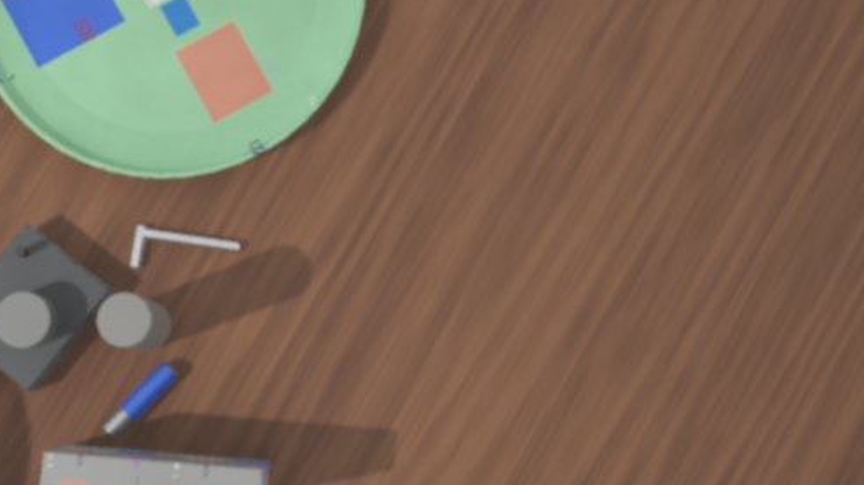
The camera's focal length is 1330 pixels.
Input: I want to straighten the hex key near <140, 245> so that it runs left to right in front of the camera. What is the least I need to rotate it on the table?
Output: 8°
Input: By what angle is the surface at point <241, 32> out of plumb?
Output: 90°
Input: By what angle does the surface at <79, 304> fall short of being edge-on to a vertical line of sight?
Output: 89°
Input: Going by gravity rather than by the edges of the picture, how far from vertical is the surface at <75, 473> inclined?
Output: 90°
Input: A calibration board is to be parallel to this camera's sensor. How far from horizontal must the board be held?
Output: 7°
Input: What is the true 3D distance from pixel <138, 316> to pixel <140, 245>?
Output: 8cm
